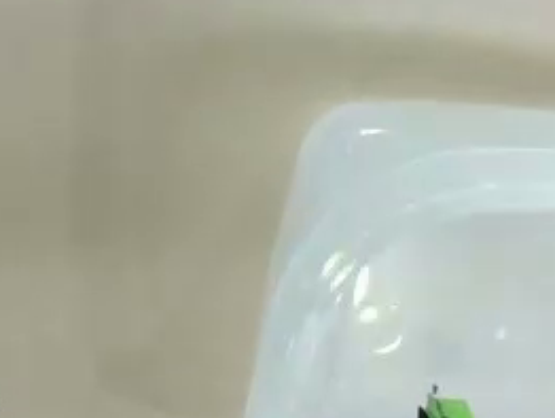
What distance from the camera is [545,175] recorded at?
0.25m

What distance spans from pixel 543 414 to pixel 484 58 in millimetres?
157

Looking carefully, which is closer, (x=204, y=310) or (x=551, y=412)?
(x=204, y=310)

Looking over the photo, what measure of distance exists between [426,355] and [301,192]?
84 millimetres

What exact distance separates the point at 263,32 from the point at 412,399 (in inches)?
6.00

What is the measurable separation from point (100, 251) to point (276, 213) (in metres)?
0.06

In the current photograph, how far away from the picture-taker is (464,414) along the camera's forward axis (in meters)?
0.13

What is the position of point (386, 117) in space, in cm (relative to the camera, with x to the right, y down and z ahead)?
(3.4, -2.8, 23.6)

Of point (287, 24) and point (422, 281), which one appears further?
point (422, 281)

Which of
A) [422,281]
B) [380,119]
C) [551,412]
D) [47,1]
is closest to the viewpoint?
[47,1]

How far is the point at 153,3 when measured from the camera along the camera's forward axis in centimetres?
21.1

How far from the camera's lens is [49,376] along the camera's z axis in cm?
26.3

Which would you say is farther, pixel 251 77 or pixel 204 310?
pixel 204 310

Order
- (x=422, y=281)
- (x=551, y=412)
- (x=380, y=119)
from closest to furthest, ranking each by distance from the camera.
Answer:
(x=380, y=119), (x=422, y=281), (x=551, y=412)

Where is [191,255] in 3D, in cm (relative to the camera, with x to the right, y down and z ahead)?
(-2.8, 1.5, 24.8)

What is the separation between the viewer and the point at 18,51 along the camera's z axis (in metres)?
0.21

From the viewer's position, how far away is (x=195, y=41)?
0.22m

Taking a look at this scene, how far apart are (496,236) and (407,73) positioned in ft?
0.23

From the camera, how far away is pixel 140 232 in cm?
24.2

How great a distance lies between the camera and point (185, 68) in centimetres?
22.1

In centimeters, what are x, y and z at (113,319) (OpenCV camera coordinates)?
(-5.5, 3.8, 25.5)

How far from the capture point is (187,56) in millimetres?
219

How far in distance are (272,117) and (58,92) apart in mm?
65
